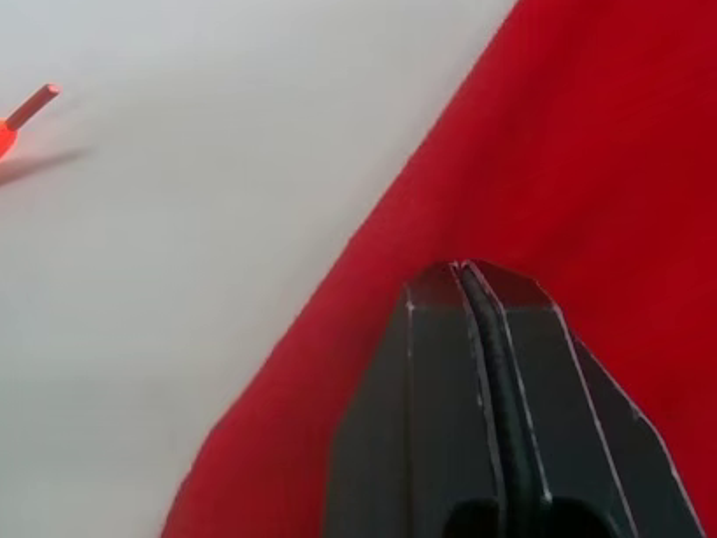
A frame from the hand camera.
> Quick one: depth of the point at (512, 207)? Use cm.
9.8 cm.
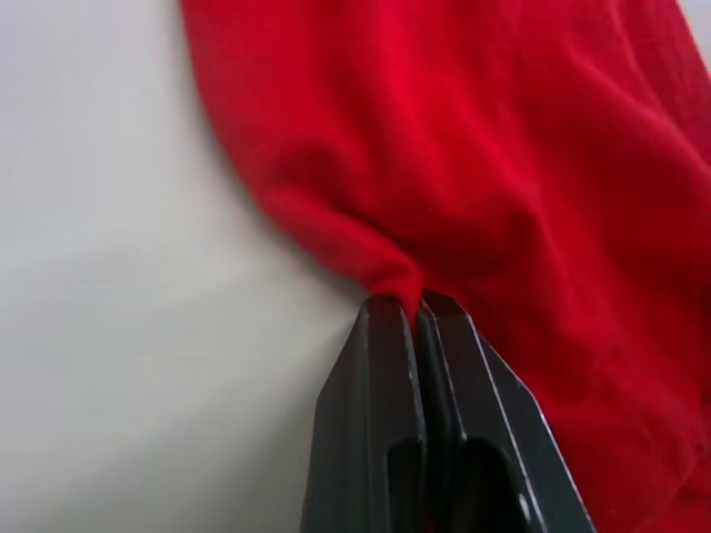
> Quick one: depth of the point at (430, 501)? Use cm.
6.3 cm.
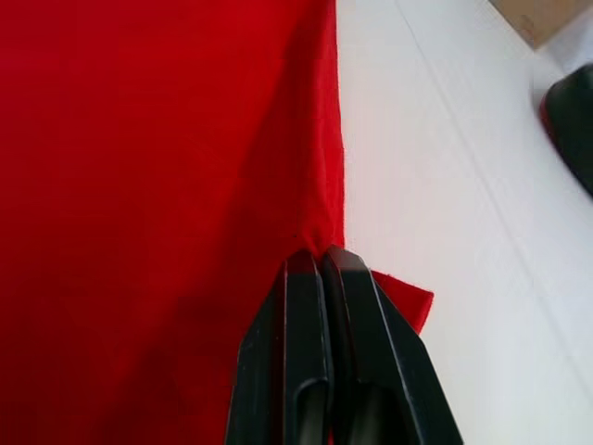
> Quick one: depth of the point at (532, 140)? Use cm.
32.5 cm.
